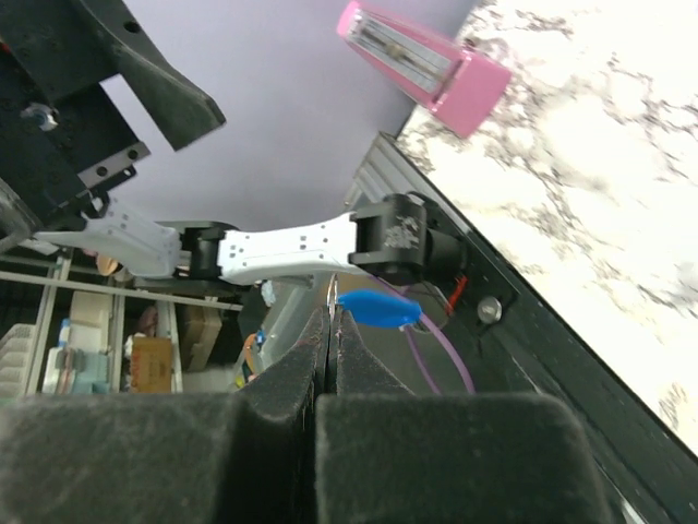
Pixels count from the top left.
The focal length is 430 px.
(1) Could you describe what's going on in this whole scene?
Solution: A dark gripper reaches in from the bottom of the view, with a bright blue, rounded piece at its tips. A white and black jointed robot arm stretches across the middle beside a marble-patterned tabletop, where a pink object sits near the edge. At the lower left, shelves or bins below hold an assortment of items.
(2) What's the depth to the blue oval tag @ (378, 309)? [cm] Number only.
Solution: 16.1
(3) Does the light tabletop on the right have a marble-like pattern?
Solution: Yes, it does.
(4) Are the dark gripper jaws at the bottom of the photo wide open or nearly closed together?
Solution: Nearly closed together
